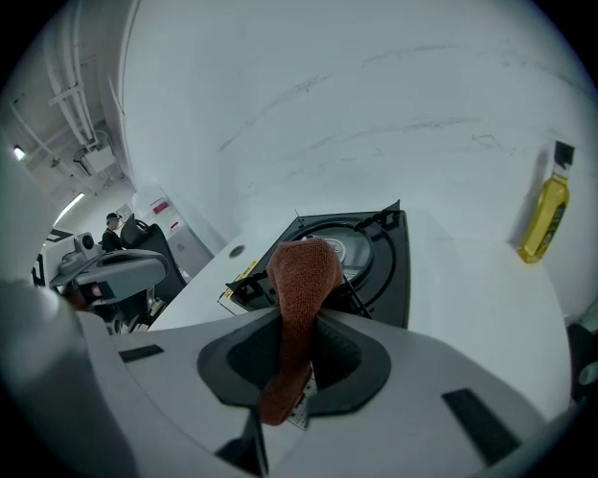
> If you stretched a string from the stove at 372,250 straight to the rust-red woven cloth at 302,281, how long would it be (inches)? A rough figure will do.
4 inches.
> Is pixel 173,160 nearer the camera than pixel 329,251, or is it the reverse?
Pixel 329,251.
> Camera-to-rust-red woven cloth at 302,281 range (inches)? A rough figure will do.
4 inches.
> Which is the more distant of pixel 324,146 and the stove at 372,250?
Pixel 324,146.
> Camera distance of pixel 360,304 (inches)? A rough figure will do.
5 inches.
